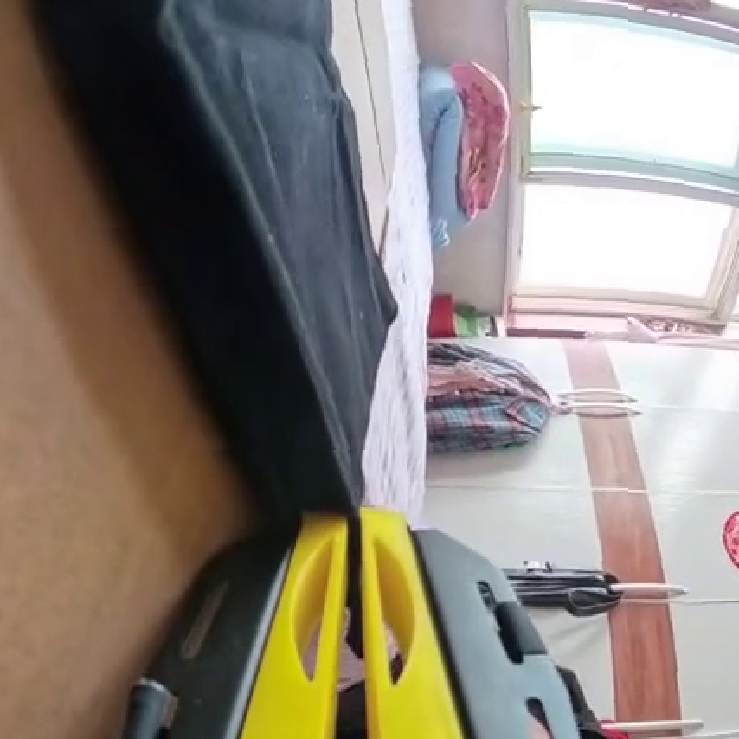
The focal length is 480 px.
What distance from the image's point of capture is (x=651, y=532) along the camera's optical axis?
2.159 metres

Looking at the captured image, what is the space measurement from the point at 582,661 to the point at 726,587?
34.37 inches

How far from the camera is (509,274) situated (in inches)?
137.67

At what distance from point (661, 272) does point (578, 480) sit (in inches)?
87.98

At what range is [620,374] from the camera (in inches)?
122.52

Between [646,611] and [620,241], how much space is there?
2.771m

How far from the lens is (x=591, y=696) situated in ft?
5.163

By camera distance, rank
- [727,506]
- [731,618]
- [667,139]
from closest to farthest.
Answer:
[731,618]
[727,506]
[667,139]

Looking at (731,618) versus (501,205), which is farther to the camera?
(501,205)

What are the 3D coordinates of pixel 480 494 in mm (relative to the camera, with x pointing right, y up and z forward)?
(593, -634, 2465)

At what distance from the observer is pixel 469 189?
2.431m

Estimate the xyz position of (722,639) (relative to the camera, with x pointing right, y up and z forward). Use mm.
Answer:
(1653, -1088, 1635)

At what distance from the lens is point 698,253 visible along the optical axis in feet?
11.435

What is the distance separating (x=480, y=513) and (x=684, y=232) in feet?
9.301

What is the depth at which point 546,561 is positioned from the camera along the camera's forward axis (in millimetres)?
2124

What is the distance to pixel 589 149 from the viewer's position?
3.104 meters

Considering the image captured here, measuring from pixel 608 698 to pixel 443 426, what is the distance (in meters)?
1.533

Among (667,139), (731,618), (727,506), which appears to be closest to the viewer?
(731,618)

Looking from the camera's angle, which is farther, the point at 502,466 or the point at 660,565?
the point at 502,466

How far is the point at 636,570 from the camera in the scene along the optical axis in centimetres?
201.1

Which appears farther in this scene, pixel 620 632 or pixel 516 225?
pixel 516 225

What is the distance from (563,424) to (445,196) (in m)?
1.444

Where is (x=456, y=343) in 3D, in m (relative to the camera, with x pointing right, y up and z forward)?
(0.550, 0.177, 3.129)
